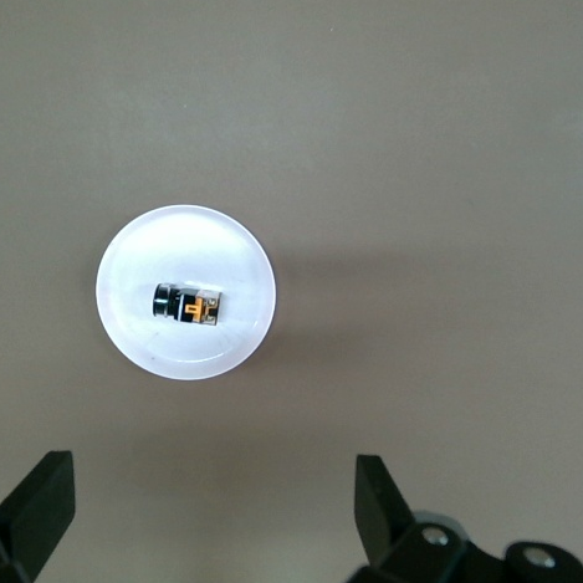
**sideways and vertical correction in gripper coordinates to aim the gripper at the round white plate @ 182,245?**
left: 57 mm, then up: 68 mm

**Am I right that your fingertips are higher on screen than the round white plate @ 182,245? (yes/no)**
no

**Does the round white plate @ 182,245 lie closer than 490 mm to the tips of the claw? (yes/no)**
yes

